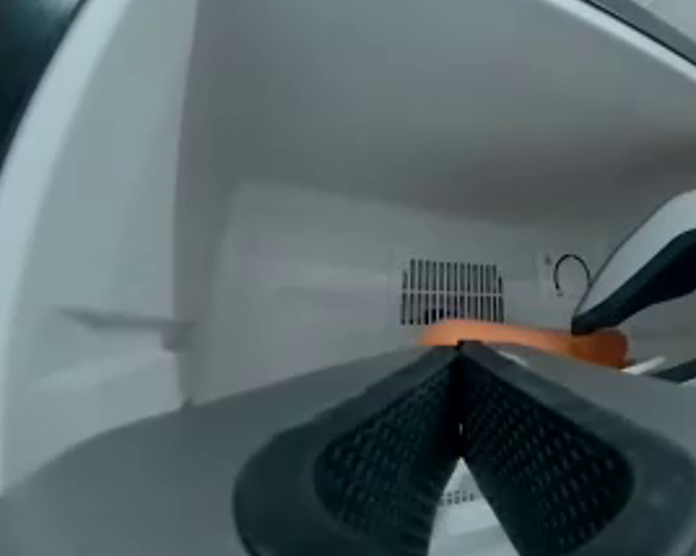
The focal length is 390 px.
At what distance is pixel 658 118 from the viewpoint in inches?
5.66

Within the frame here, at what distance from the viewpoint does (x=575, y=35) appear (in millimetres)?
106

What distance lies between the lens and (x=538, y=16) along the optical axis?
0.102 m

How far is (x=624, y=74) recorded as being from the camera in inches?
4.71

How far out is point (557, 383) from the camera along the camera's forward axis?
82mm

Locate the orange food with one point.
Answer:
(489, 331)

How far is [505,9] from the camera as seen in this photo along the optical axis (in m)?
0.101

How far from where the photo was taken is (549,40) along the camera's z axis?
111 mm

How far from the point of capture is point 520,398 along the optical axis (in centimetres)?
8.5
